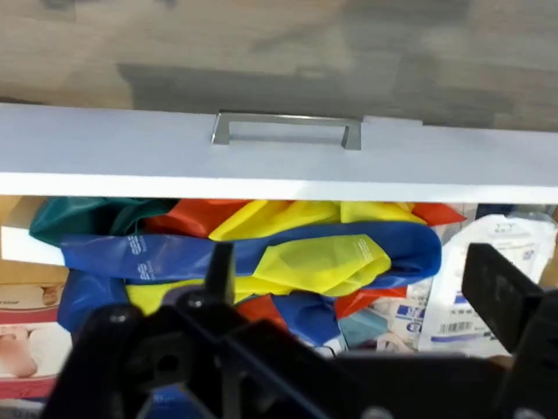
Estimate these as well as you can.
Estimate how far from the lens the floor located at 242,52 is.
The camera is 1129 mm from the floor located at 242,52.

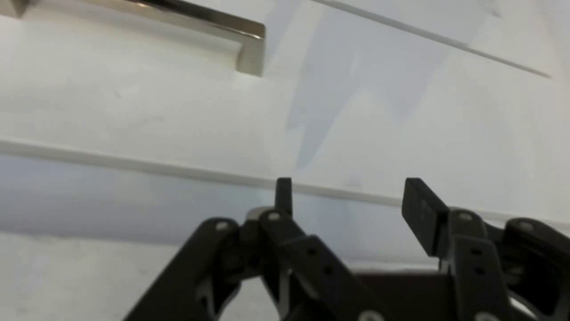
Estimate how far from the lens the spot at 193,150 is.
The camera is 180 mm from the spot at 193,150.

